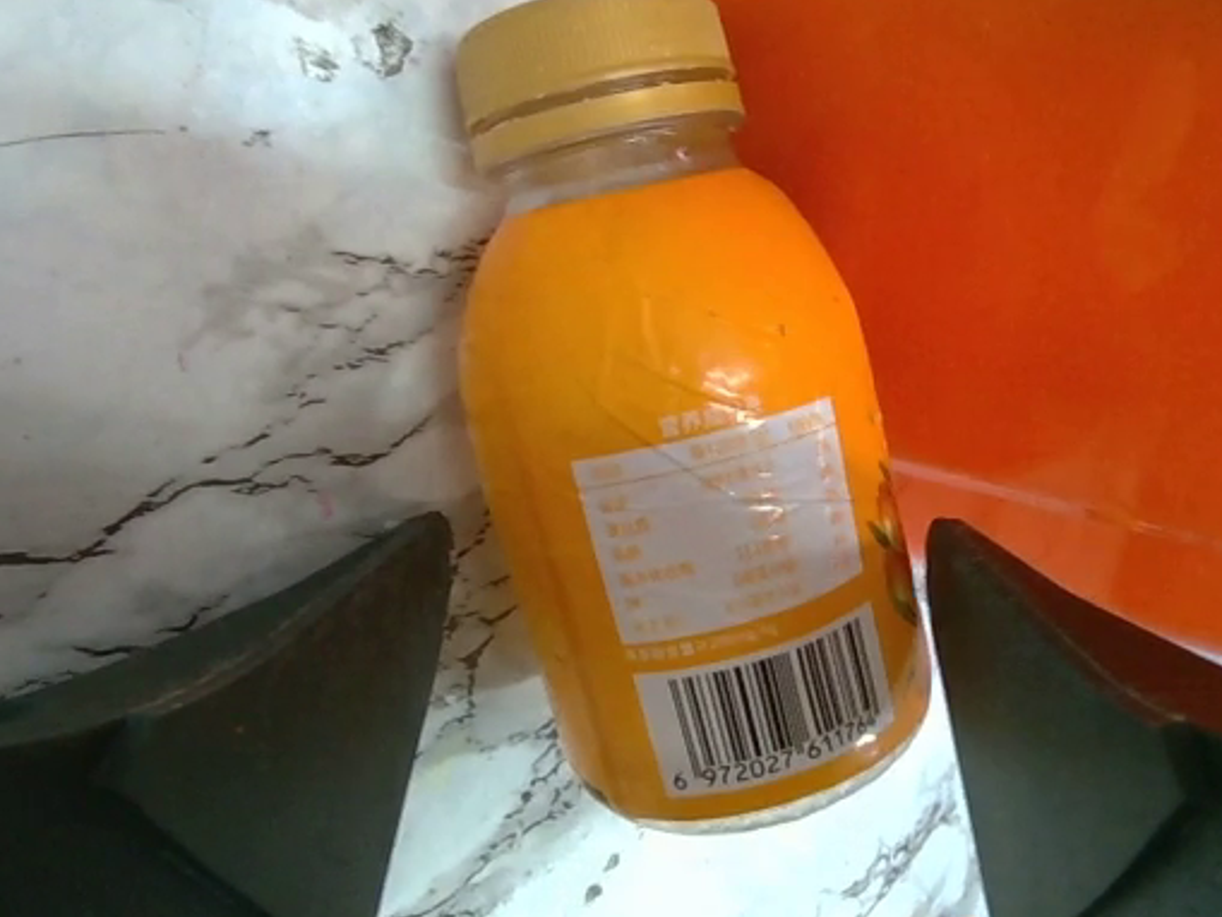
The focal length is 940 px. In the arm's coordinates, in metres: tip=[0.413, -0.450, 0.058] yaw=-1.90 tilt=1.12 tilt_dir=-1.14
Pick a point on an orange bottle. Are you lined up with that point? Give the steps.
Orange bottle: at (663, 368)
Going straight down, the gripper lands at: (685, 536)
Offset right in the image ≈ -0.020 m
Offset up in the image ≈ 0.030 m
Image right, in the arm's axes = (cos(yaw), sin(yaw)) = (cos(-1.90), sin(-1.90)) = (-0.323, -0.946)
Image up, in the arm's axes = (-sin(yaw), cos(yaw)) = (0.946, -0.323)
Move = offset right × image right + offset up × image up = -0.020 × (-0.323, -0.946) + 0.030 × (0.946, -0.323) = (0.035, 0.009) m
Goal = tip + move = (0.413, -0.450) + (0.035, 0.009) = (0.448, -0.441) m
Length of the move = √(0.035² + 0.009²) = 0.036 m
Lined up (within 0.02 m)? 0.036 ≥ 0.02, so no
